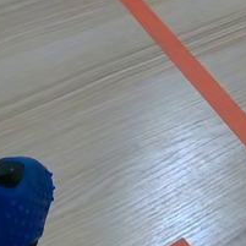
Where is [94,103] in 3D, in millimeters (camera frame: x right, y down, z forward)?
(-21, -15, 386)

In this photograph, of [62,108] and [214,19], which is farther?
[214,19]

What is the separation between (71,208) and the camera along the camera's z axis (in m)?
0.33

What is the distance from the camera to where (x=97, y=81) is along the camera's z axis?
1.312ft

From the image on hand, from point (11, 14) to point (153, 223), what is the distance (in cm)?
25.0

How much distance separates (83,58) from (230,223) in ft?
0.63

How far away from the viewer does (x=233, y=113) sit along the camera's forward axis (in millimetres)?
366

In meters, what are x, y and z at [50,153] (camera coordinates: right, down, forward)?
(-0.051, 0.023, 0.359)

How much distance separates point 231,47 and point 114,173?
0.16 m

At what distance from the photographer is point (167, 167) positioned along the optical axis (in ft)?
1.12

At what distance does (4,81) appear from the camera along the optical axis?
410mm

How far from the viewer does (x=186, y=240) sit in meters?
0.30

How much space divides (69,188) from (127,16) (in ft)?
0.60

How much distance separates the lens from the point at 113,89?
0.39m

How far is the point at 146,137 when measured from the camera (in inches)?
14.15

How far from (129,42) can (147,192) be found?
0.15 meters

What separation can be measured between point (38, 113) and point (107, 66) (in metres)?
0.07

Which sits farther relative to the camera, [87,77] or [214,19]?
[214,19]

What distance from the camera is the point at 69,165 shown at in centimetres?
35.0

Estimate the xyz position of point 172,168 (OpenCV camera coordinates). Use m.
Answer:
(0.035, 0.032, 0.340)
